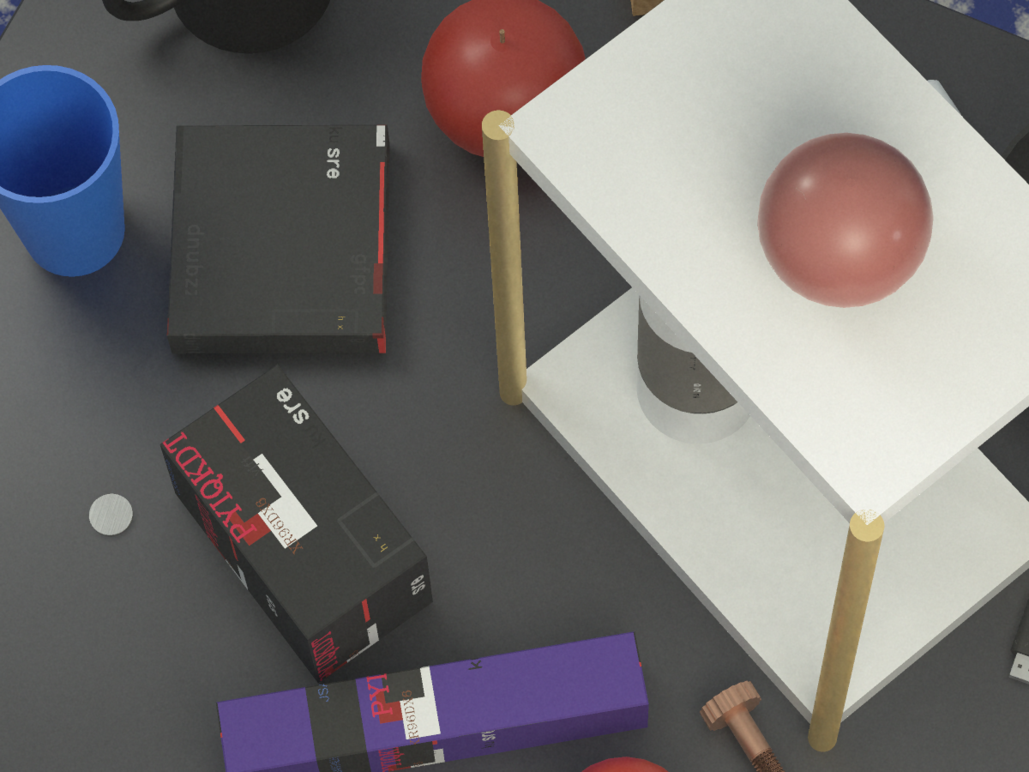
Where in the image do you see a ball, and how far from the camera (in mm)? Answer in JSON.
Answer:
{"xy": [845, 220], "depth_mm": 1393}

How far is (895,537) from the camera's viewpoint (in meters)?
1.715

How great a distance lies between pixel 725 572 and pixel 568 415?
0.111 meters

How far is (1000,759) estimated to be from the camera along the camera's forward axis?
1690mm

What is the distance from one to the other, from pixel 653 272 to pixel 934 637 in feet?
1.057

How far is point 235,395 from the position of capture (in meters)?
1.693

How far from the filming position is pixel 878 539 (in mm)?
1418

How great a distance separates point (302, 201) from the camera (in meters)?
1.780

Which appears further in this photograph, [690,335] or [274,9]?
[274,9]

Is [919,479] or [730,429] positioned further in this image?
[730,429]

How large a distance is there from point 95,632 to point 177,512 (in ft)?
0.237

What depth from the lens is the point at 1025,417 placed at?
69.08 inches

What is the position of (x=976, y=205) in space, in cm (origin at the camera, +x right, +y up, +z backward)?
(19.1, 7.5, -146.8)

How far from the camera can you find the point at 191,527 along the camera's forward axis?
1742 millimetres

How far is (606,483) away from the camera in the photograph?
1.728 meters

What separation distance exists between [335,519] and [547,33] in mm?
273

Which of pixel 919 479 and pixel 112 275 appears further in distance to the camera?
pixel 112 275

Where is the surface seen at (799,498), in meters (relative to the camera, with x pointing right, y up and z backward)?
(0.138, -0.055, -1.723)
